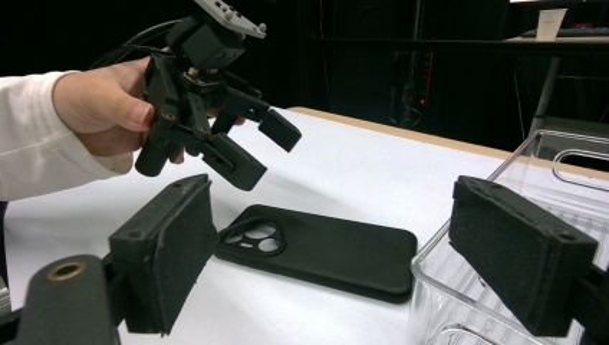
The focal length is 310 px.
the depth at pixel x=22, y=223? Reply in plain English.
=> The camera is separated from pixel x=22, y=223 by 326 mm.
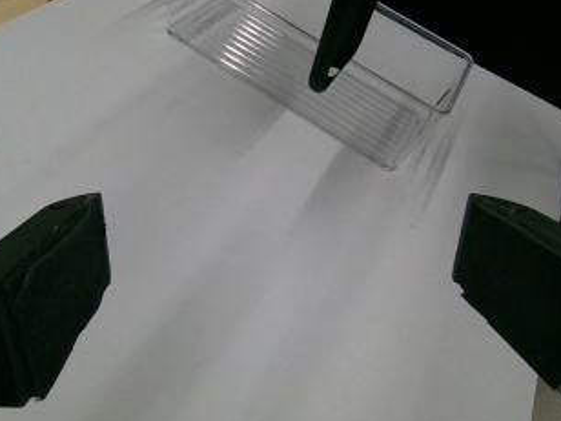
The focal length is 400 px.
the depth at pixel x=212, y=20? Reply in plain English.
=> The camera is separated from pixel x=212, y=20 by 394 mm.
